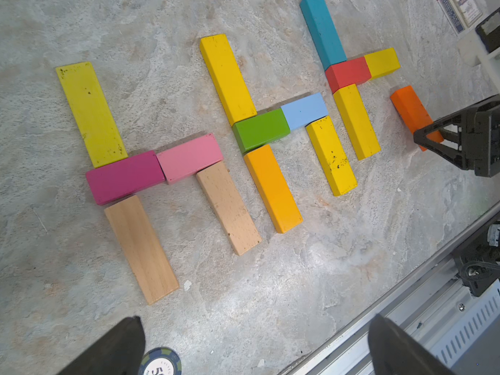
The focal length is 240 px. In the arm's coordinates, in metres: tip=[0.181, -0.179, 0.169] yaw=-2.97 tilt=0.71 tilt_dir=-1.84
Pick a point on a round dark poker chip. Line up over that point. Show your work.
Round dark poker chip: at (158, 371)
Going straight down, the gripper lands at: (201, 268)
Gap right in the image ~ -0.035 m
Gap up in the image ~ -0.082 m
Image right, in the arm's axes = (cos(yaw), sin(yaw)) = (cos(-2.97), sin(-2.97)) = (-0.985, -0.171)
Image up, in the arm's axes = (-sin(yaw), cos(yaw)) = (0.171, -0.985)
Move = gap right * image right + gap up * image up = -0.035 * (-0.985, -0.171) + (-0.082) * (0.171, -0.985) = (0.020, 0.087) m
New position = tip + move = (0.181, -0.179) + (0.020, 0.087) = (0.201, -0.092) m
Length of the move = sqrt(0.020**2 + 0.087**2) = 0.089 m
Lined up to begin with (within 0.02 m)? 0.089 >= 0.02, so no
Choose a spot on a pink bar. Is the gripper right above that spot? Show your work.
Pink bar: at (189, 157)
Going straight down, the gripper lands at: (201, 268)
Gap right in the image ~ -0.016 m
Gap up in the image ~ 0.102 m
Image right, in the arm's axes = (cos(yaw), sin(yaw)) = (cos(-2.97), sin(-2.97)) = (-0.985, -0.171)
Image up, in the arm's axes = (-sin(yaw), cos(yaw)) = (0.171, -0.985)
Move = gap right * image right + gap up * image up = -0.016 * (-0.985, -0.171) + 0.102 * (0.171, -0.985) = (0.033, -0.098) m
New position = tip + move = (0.181, -0.179) + (0.033, -0.098) = (0.214, -0.277) m
Length of the move = sqrt(0.033**2 + (-0.098)**2) = 0.103 m
Lined up (within 0.02 m)? 0.103 >= 0.02, so no
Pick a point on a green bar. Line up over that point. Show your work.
Green bar: at (260, 130)
Going straight down, the gripper lands at: (201, 268)
Gap right in the image ~ 0.058 m
Gap up in the image ~ 0.138 m
Image right, in the arm's axes = (cos(yaw), sin(yaw)) = (cos(-2.97), sin(-2.97)) = (-0.985, -0.171)
Image up, in the arm's axes = (-sin(yaw), cos(yaw)) = (0.171, -0.985)
Move = gap right * image right + gap up * image up = 0.058 * (-0.985, -0.171) + 0.138 * (0.171, -0.985) = (-0.034, -0.146) m
New position = tip + move = (0.181, -0.179) + (-0.034, -0.146) = (0.147, -0.325) m
Length of the move = sqrt((-0.034)**2 + (-0.146)**2) = 0.150 m
Lined up to begin with (within 0.02 m)? 0.150 >= 0.02, so no
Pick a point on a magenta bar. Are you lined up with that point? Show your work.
Magenta bar: at (124, 177)
Going straight down, the gripper lands at: (201, 268)
Gap right in the image ~ -0.072 m
Gap up in the image ~ 0.080 m
Image right, in the arm's axes = (cos(yaw), sin(yaw)) = (cos(-2.97), sin(-2.97)) = (-0.985, -0.171)
Image up, in the arm's axes = (-sin(yaw), cos(yaw)) = (0.171, -0.985)
Move = gap right * image right + gap up * image up = -0.072 * (-0.985, -0.171) + 0.080 * (0.171, -0.985) = (0.085, -0.066) m
New position = tip + move = (0.181, -0.179) + (0.085, -0.066) = (0.266, -0.245) m
Length of the move = sqrt(0.085**2 + (-0.066)**2) = 0.108 m
Lined up (within 0.02 m)? 0.108 >= 0.02, so no
